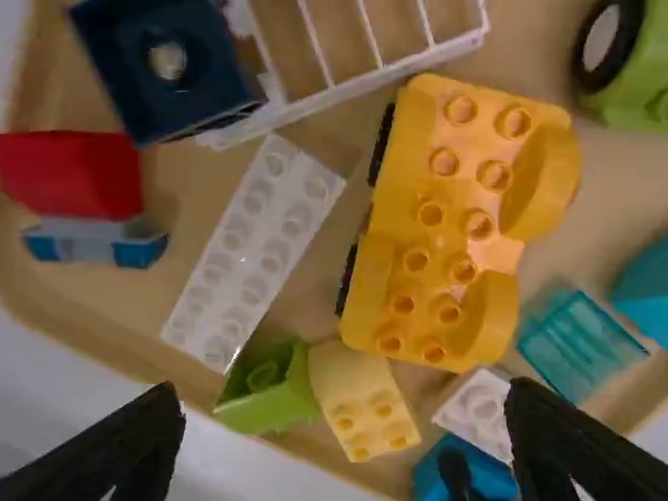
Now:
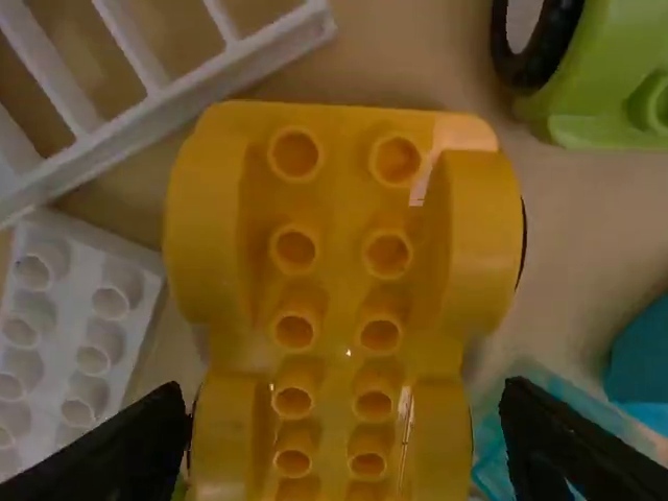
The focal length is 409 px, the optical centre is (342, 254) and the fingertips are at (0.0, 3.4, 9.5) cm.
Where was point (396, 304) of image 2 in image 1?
[492, 211]
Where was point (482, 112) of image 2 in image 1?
[560, 103]
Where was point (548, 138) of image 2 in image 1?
[601, 121]
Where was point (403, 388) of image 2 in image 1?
[481, 270]
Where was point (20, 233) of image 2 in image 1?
[266, 140]
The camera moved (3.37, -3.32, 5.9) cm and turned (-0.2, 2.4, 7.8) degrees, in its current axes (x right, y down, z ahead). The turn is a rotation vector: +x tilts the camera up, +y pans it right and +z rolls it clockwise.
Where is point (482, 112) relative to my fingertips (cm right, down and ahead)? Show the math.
In image 1: (560, 103)
Lens distortion: small, but there's too little parallax to triangulate reliably
Depth by eye ~ 8.7 cm
Right of the camera = (x - centre x) * depth / focal length = (482 - 342) * 8.7 / 409 = 3.0 cm
Down from the camera = (y - centre y) * depth / focal length = (112 - 254) * 8.7 / 409 = -3.0 cm
From the fingertips = (right, down, depth) - fingertips = (3.0, -3.0, 8.7) - (0.0, 3.4, 9.5) = (3.0, -6.4, -0.8) cm
Between the fingers? no
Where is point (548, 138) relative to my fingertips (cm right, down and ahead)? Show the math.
In image 1: (601, 121)
Lens distortion: small
Without the rotation = (601, 121) rotated by (0.2, -2.4, -7.8) degrees = (558, 91)
Parallax in y = 91 - 138 = -47 px
Pixels from centre = 91 - 254 = -163 px
Depth = (focal length * move down - pixels from centre * move ahead) / parallax = (409 * (-3.32) - (-163) * 5.9) / (-47) = (-1357.88 - (-961.7)) / (-47) = -396.18 / (-47) = 8.4 cm
Right of the camera = (x - centre x) * depth / focal length = (548 - 342) * 8.4 / 409 = 4.2 cm
Down from the camera = (y - centre y) * depth / focal length = (138 - 254) * 8.4 / 409 = -2.4 cm
From the fingertips = (right, down, depth) - fingertips = (4.2, -2.4, 8.4) - (0.0, 3.4, 9.5) = (4.2, -5.8, -1.1) cm
Between the fingers? no
